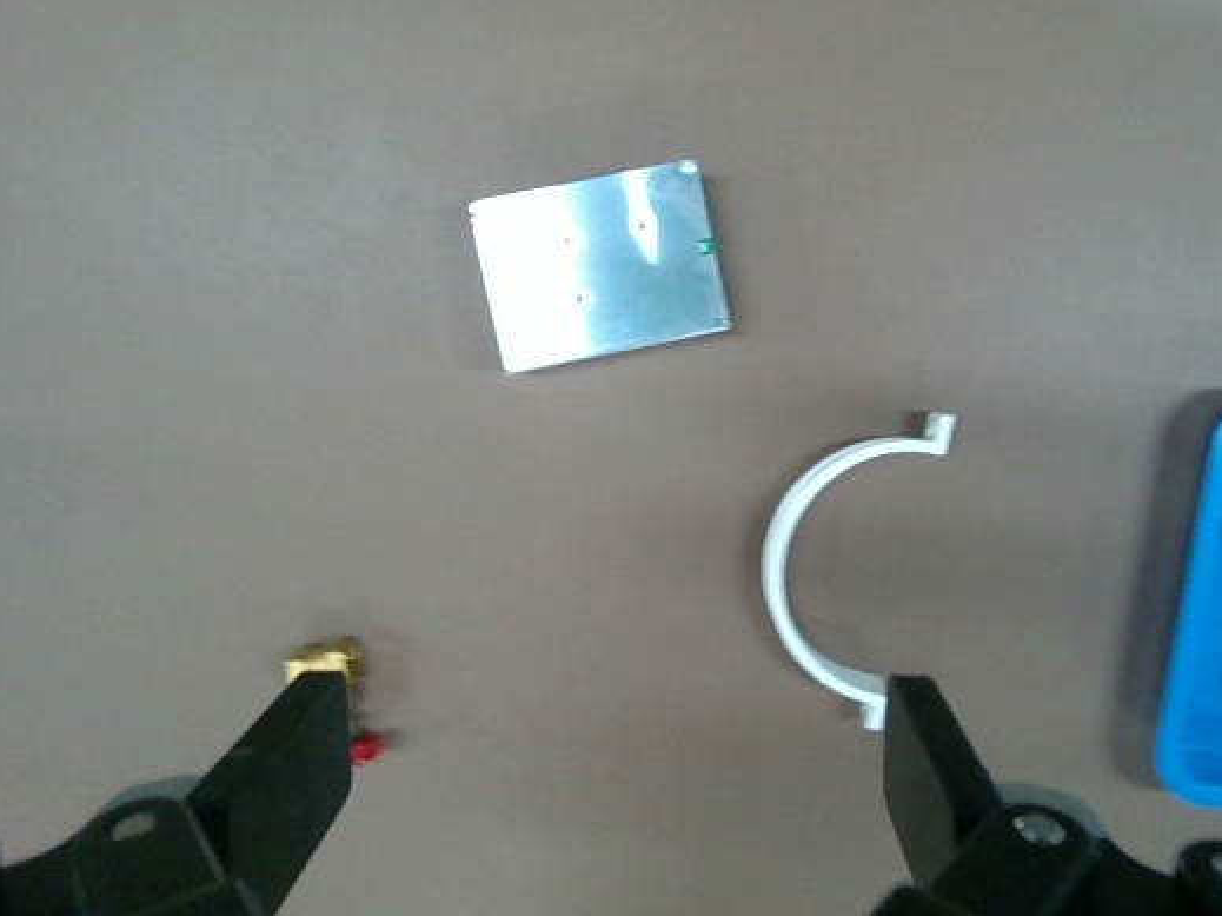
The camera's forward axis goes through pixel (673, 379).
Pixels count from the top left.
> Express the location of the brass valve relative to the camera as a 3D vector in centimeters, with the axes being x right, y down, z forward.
(-20.9, 16.5, 54.9)
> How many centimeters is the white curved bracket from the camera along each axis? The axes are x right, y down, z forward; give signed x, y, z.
(6.3, 11.5, 55.1)
